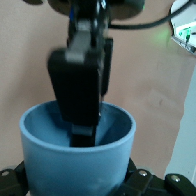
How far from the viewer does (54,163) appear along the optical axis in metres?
0.081

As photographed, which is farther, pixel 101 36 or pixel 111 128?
pixel 111 128

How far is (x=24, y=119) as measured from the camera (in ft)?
0.321

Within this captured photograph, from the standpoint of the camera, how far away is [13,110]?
1.339 ft

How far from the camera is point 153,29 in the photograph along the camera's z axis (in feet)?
2.108

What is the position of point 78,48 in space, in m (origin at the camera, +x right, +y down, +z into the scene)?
(-0.010, -0.025, 0.080)

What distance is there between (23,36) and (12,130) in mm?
252

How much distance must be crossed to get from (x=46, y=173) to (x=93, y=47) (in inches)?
2.92

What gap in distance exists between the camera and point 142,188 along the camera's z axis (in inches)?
3.63

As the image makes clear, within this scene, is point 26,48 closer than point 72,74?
No

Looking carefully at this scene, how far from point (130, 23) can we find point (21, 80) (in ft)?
1.396

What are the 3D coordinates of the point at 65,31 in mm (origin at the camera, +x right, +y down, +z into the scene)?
(-98, -199, 469)

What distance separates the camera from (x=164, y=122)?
0.699 m

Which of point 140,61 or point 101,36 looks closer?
point 101,36

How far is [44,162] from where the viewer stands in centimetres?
8.4

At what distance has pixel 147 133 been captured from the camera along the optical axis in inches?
25.73
